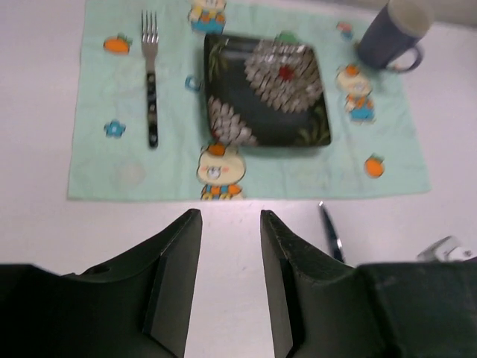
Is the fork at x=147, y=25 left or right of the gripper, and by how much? 13.7 centimetres left
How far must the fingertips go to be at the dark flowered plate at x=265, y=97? 34.8 centimetres
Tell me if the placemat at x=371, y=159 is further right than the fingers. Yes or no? yes
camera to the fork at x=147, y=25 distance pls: 45.1 centimetres
